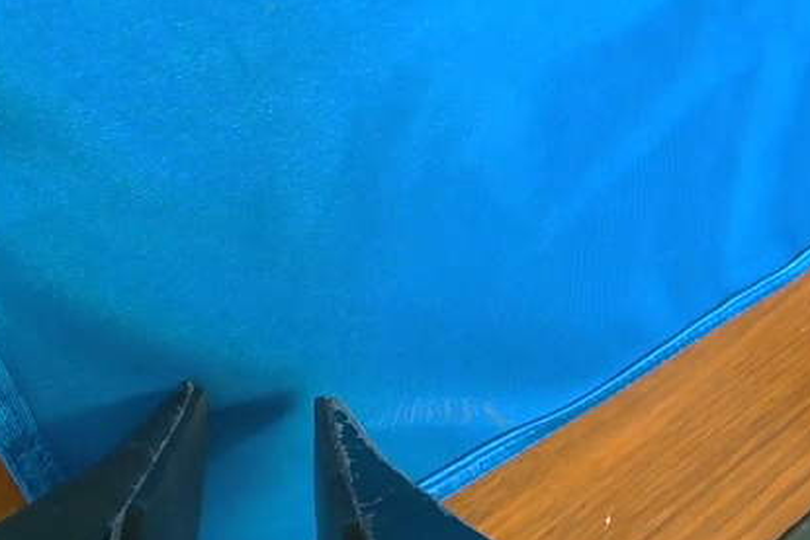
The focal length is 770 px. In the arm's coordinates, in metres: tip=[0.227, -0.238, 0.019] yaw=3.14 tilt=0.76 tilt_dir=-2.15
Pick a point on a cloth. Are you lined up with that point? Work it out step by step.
Cloth: at (425, 116)
Spot straight below the gripper: (238, 397)
Gap right in the picture ≈ 0.045 m
Gap up in the picture ≈ 0.057 m
Picture right, in the arm's axes = (cos(yaw), sin(yaw)) = (cos(3.14), sin(3.14)) = (-1.000, 0.002)
Picture up, in the arm's axes = (-sin(yaw), cos(yaw)) = (-0.002, -1.000)
Move = gap right · picture right + gap up · picture up = 0.045 · (-1.000, 0.002) + 0.057 · (-0.002, -1.000) = (-0.045, -0.057) m
Goal = tip + move = (0.227, -0.238) + (-0.045, -0.057) = (0.182, -0.295) m
Length of the move = √((-0.045)² + (-0.057)²) = 0.073 m
Lined up (within 0.02 m)? 0.073 ≥ 0.02, so no
